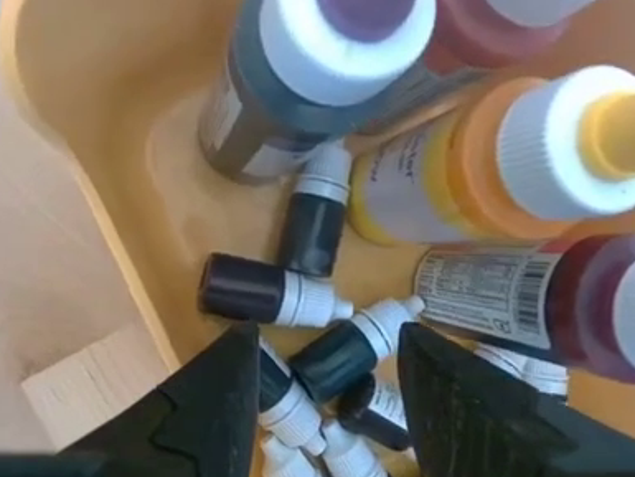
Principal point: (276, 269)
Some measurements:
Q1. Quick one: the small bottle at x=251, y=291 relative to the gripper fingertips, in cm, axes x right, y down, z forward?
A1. (-1.8, -1.1, 5.6)

